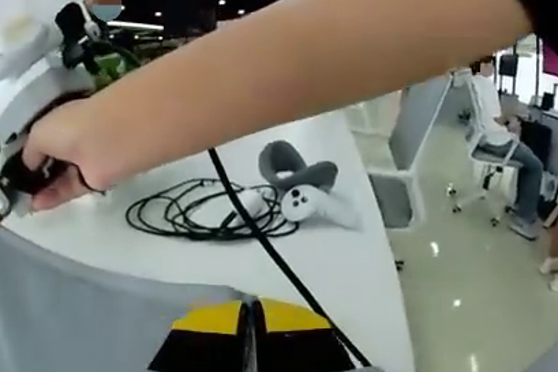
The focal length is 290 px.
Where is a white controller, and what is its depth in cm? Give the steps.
Position in the image: (304, 202)
Endpoints: (281, 202), (350, 209)
Size in the image = √((350 - 281)² + (209 - 202)²) = 69 px
True size ≈ 11.5 cm
Distance from the camera = focal length · true size / size in the image = 290 · 11.5 / 69 = 48.3 cm
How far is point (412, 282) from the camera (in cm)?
137.4
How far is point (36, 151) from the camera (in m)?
0.143
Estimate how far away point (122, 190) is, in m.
0.614
